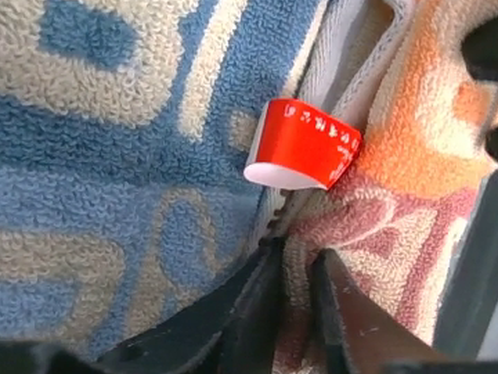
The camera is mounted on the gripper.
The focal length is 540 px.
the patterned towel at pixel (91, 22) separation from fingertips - 0.08 m.
